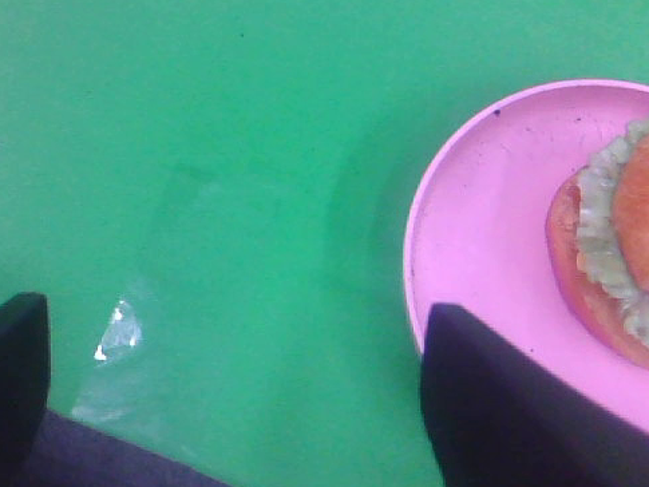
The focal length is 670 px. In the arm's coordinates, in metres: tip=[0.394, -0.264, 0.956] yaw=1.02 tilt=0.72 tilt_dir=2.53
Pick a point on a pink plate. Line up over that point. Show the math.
Pink plate: at (477, 256)
Where the gripper would land: (210, 386)
Offset right in the picture: about 0.126 m
Offset up in the picture: about 0.060 m
Picture right, in the arm's axes = (cos(yaw), sin(yaw)) = (cos(1.02), sin(1.02)) = (0.523, 0.852)
Picture up, in the arm's axes = (-sin(yaw), cos(yaw)) = (-0.852, 0.523)
Move = offset right * picture right + offset up * picture up = 0.126 * (0.523, 0.852) + 0.060 * (-0.852, 0.523) = (0.015, 0.139) m
New position = tip + move = (0.394, -0.264) + (0.015, 0.139) = (0.409, -0.125) m
Distance to move = sqrt(0.015^2 + 0.139^2) = 0.140 m
Already lined up (within 0.02 m)? 0.140 >= 0.02, so no
